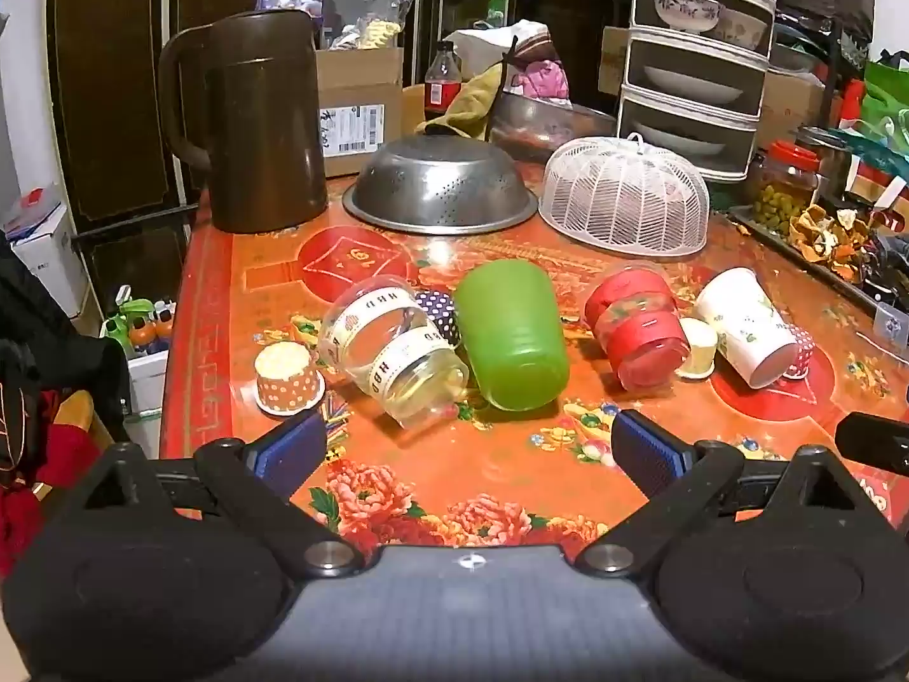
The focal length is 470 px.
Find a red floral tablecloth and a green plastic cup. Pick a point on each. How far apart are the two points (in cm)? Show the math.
Red floral tablecloth: at (517, 465), depth ≈ 25.7 cm
Green plastic cup: at (510, 338), depth ≈ 26.7 cm
Offset across the image ≈ 7.2 cm
Depth offset = 26.7 - 25.7 = 1.0 cm
Distance = sqrt(offset across the image^2 + depth offset^2) = sqrt(7.2^2 + 1.0^2) = 7.3 cm
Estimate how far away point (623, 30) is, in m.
1.127
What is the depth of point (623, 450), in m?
0.131
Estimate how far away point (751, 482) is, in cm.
8.1
